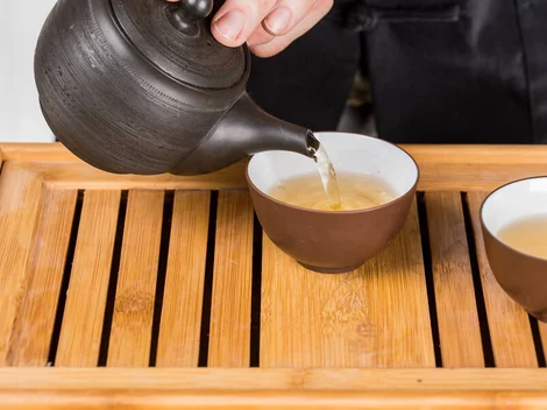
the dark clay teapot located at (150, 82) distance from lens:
63 cm.
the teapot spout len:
6 cm.
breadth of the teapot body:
8 cm.
